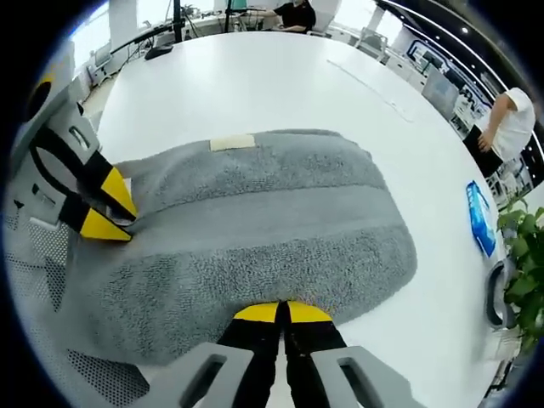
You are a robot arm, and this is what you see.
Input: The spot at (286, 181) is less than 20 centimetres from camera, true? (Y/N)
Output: Y
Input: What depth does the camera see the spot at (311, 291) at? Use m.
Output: The spot at (311, 291) sits about 0.112 metres away.
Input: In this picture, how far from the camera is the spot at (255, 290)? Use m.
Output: It's roughly 0.106 metres from the lens.
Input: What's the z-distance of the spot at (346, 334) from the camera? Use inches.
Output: Estimated at 4.6 inches.
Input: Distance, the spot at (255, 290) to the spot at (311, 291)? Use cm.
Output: Best guess: 3.7 centimetres.
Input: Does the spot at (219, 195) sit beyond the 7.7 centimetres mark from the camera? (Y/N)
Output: Y
